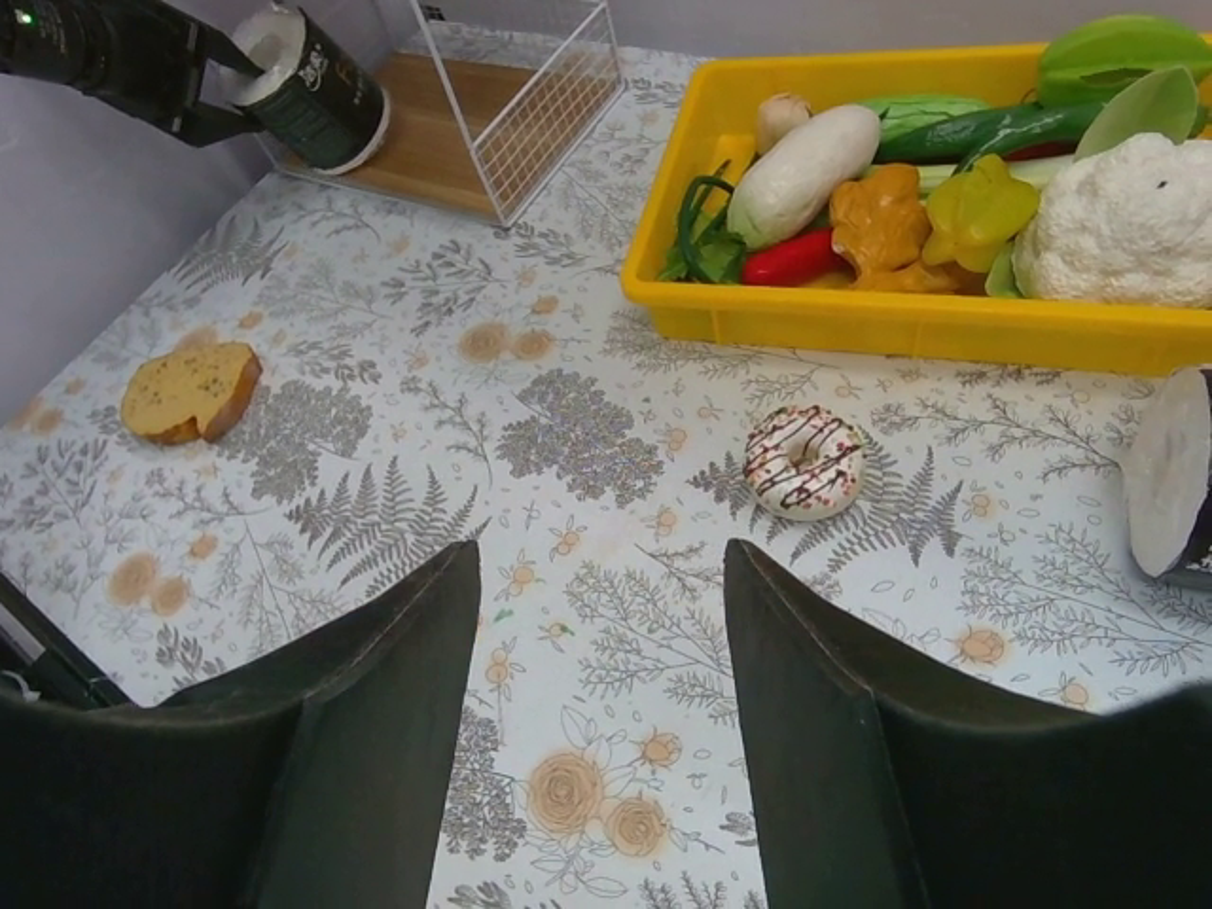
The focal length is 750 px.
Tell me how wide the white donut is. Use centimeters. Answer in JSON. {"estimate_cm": 6.5}
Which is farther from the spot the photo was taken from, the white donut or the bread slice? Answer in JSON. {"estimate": "bread slice"}
